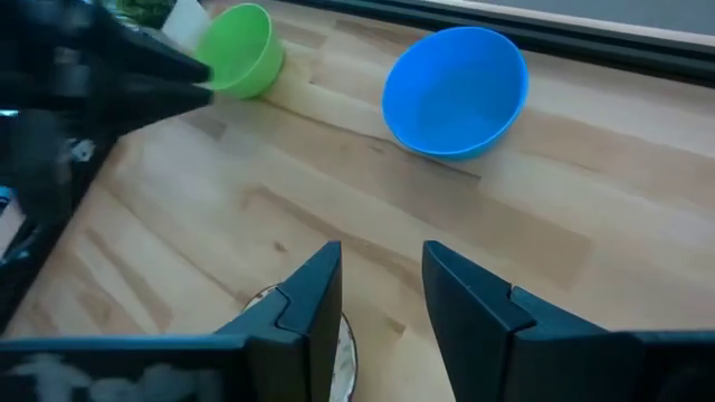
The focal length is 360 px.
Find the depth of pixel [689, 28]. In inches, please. about 11.0 inches
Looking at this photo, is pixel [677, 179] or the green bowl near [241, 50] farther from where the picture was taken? the green bowl near [241, 50]
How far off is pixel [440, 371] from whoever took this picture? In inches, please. about 11.4 inches
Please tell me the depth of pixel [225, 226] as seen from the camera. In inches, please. about 16.7 inches
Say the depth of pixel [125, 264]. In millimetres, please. about 475 millimetres
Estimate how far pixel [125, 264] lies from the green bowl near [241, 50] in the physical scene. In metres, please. about 0.323 metres
